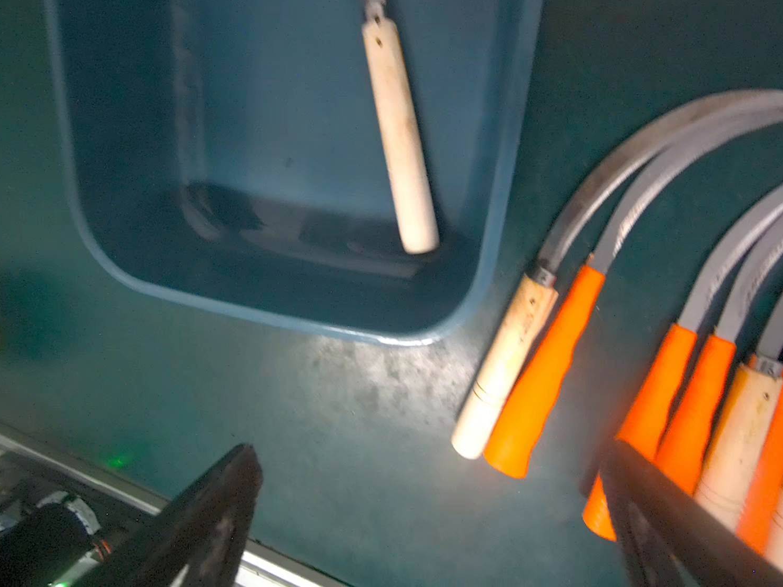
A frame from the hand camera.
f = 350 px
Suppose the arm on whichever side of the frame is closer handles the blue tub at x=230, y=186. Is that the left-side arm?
yes
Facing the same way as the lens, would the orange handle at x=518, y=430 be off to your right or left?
right
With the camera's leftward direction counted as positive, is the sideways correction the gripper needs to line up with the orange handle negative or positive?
negative
